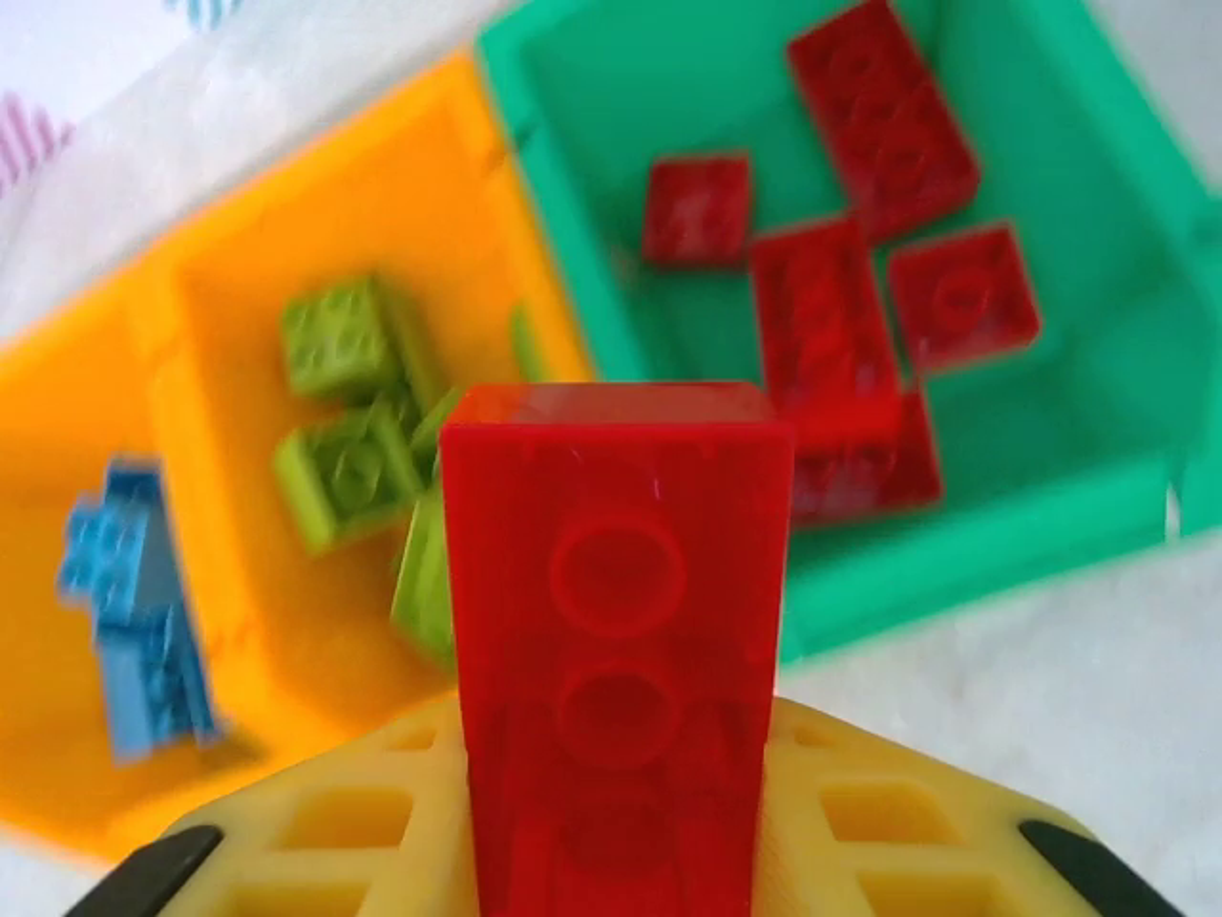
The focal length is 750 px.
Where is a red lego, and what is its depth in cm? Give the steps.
Pixel: (961, 287)
Edge pixels: (947, 237), (980, 357)
Apparent size = √((980 - 947)² + (357 - 237)²) = 124 px
Actual size ≈ 3.4 cm
Distance = focal length · actual size / apparent size = 750 · 3.4 / 124 = 20.6 cm
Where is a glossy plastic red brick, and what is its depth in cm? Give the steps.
Pixel: (617, 514)
Edge pixels: (457, 650), (776, 650)
Apparent size = 776 - 457 = 319 px
Actual size ≈ 2.7 cm
Distance = focal length · actual size / apparent size = 750 · 2.7 / 319 = 6.3 cm
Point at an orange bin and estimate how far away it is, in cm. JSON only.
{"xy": [159, 367], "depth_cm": 22.1}
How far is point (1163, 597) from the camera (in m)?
0.198
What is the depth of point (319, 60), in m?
0.314
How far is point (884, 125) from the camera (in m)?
0.209
